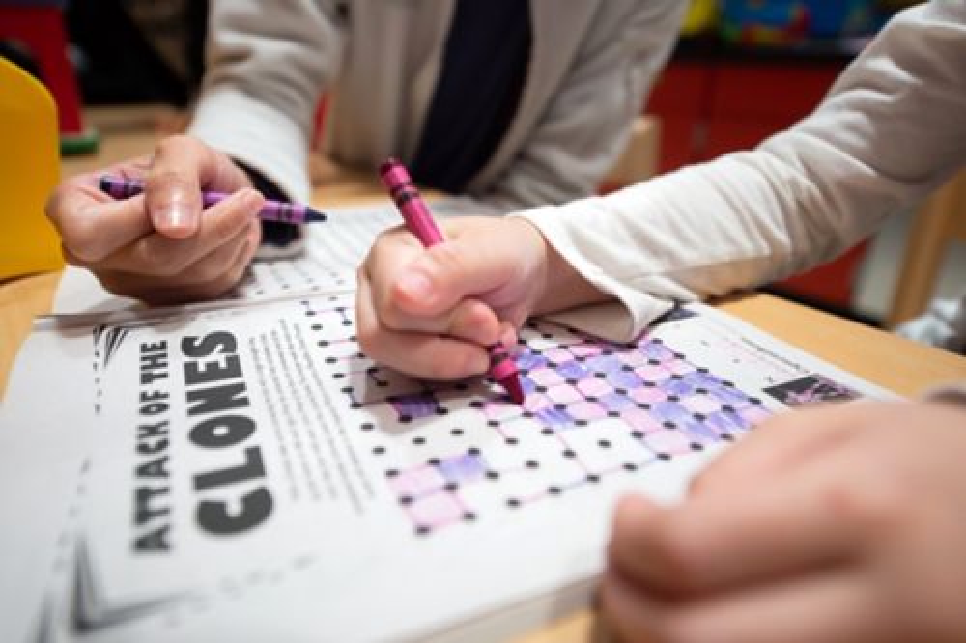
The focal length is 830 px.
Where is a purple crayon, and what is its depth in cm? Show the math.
Location: (433, 238)
Endpoints: (387, 161), (522, 402)
Span in the image = √((522 − 387)² + (402 − 161)²) = 276 px
Physical span ≈ 8.3 cm
Distance from the camera = focal length × physical span ÷ span in the image = 830 × 8.3 ÷ 276 = 25.0 cm
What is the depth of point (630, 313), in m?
0.268
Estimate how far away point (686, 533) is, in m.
0.147
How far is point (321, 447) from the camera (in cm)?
20.6
